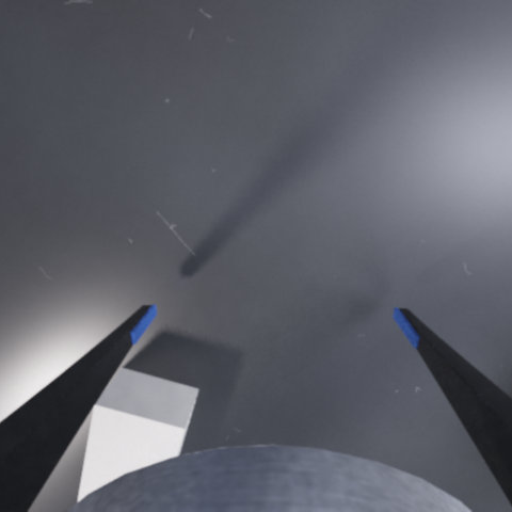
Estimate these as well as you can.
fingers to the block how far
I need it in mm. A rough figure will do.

around 78 mm

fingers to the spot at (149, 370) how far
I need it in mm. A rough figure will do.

around 73 mm

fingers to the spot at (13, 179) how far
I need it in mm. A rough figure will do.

around 117 mm

